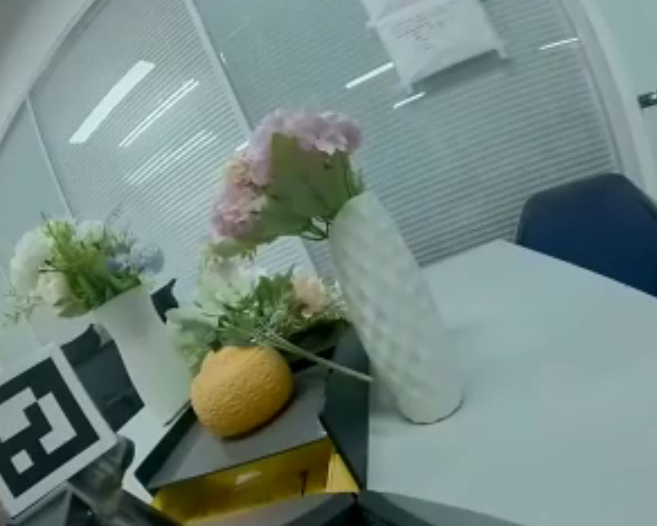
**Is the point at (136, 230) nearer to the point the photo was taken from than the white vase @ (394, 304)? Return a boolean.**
False

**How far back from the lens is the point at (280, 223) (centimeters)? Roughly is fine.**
~26cm.

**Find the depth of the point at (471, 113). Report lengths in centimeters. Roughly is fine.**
~97cm.

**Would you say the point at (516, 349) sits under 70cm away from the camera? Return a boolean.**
True

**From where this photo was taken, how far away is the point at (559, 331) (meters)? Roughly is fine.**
~0.31m.

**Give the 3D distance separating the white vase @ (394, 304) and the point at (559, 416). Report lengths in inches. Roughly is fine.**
~6in.

